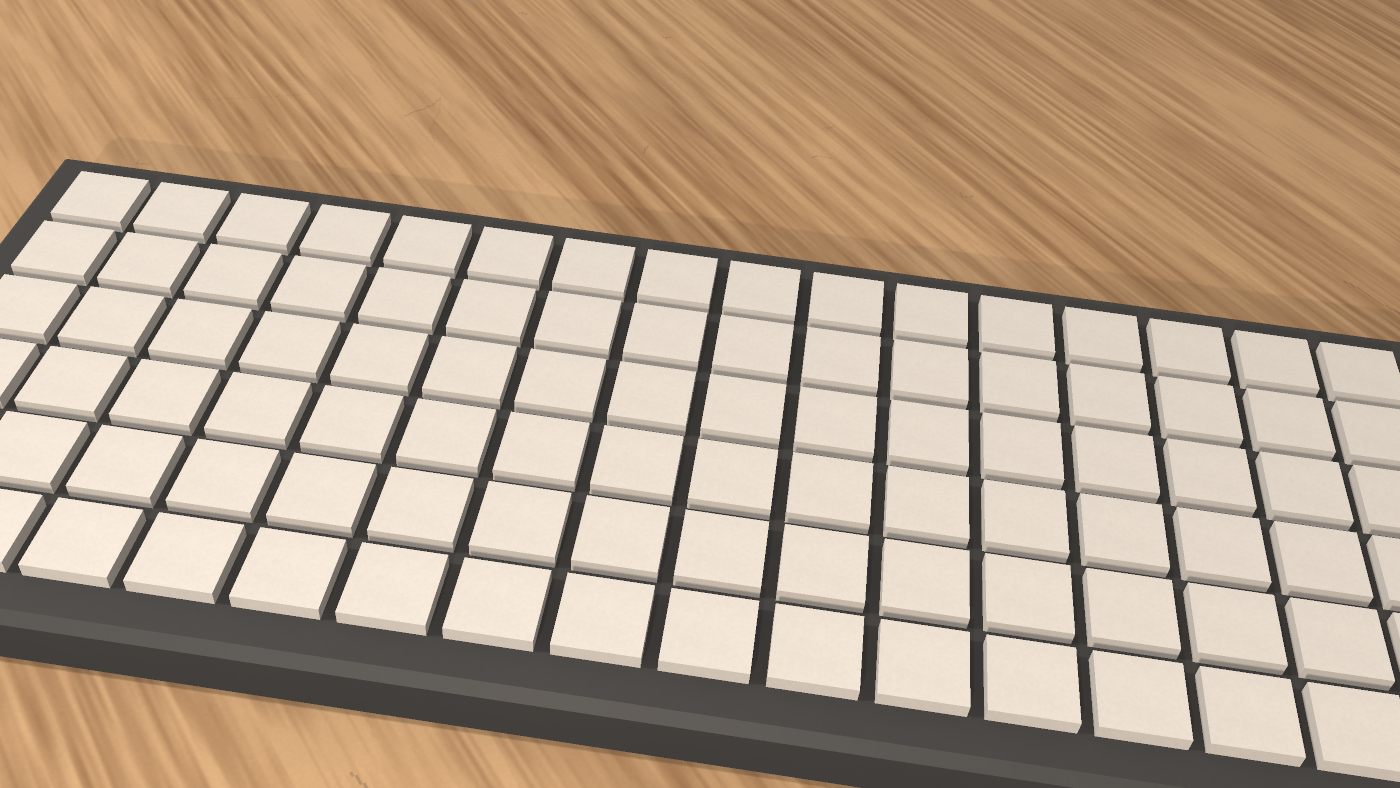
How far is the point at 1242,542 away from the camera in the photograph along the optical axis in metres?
0.279

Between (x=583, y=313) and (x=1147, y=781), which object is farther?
(x=583, y=313)

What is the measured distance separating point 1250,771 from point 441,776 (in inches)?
5.44

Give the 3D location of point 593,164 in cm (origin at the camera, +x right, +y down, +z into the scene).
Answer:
(-2.8, -6.0, 38.1)

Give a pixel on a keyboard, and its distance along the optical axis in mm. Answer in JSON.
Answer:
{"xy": [691, 496], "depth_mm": 278}

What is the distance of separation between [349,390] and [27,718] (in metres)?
0.083

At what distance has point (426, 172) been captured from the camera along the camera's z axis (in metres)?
0.373

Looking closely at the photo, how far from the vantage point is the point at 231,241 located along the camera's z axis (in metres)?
0.324

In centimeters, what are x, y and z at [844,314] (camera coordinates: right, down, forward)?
(3.2, -1.7, 31.9)

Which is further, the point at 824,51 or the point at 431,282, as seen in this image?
the point at 824,51

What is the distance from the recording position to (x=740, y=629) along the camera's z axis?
256mm

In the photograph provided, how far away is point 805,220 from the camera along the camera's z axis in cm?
37.0

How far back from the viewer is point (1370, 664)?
0.855 feet

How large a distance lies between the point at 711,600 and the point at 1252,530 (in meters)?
0.108

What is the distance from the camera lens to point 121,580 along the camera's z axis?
10.15 inches

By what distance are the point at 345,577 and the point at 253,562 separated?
0.64 inches

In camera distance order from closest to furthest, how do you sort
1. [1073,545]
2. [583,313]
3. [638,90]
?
[1073,545], [583,313], [638,90]

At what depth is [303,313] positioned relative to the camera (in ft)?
1.016
